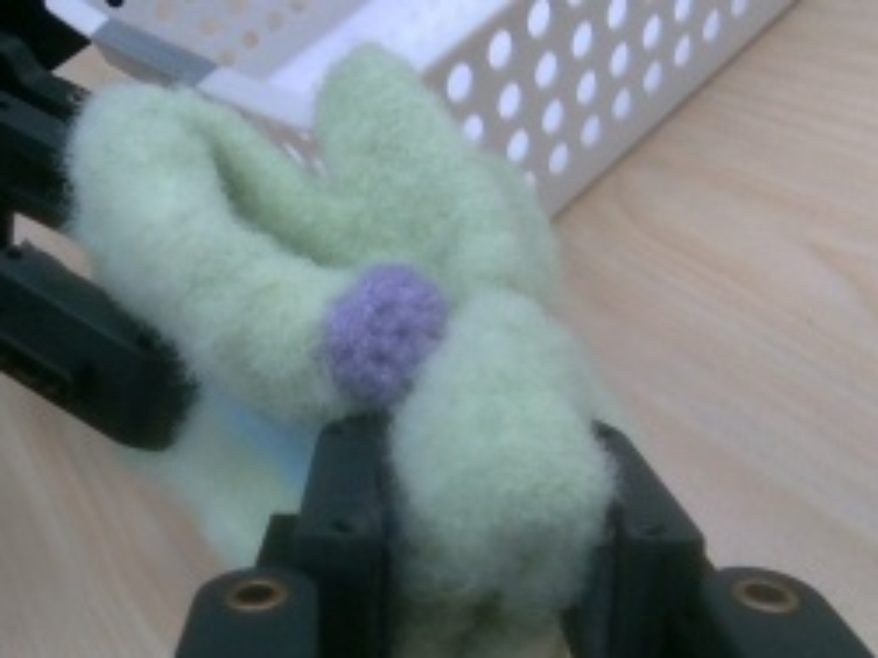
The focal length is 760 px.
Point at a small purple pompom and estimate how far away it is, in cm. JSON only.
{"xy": [386, 316], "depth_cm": 9.1}
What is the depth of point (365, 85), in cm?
11.1
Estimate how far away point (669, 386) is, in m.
0.203
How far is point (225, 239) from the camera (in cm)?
9.5
